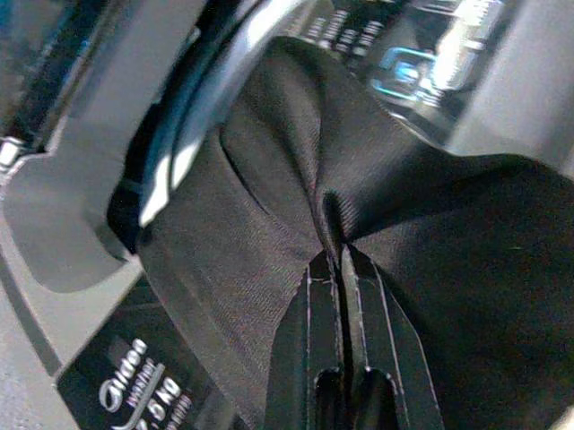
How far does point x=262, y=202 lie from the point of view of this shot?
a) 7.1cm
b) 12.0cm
b
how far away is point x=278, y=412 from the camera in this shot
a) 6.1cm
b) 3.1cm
a
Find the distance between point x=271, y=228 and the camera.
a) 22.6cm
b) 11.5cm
b
